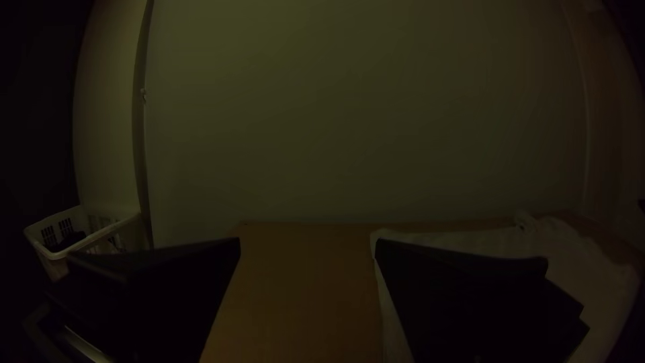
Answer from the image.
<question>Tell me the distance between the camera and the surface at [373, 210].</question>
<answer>58.2 cm.</answer>
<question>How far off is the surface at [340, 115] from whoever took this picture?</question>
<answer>54.3 cm.</answer>
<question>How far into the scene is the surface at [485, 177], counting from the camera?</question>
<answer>53.0 cm.</answer>
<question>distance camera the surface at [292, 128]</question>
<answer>56.0 cm.</answer>
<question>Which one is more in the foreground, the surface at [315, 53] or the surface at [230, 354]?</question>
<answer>The surface at [230, 354].</answer>
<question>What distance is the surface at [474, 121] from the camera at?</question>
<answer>50.4 cm.</answer>
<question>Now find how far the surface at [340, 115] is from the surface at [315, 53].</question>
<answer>17.5 cm.</answer>
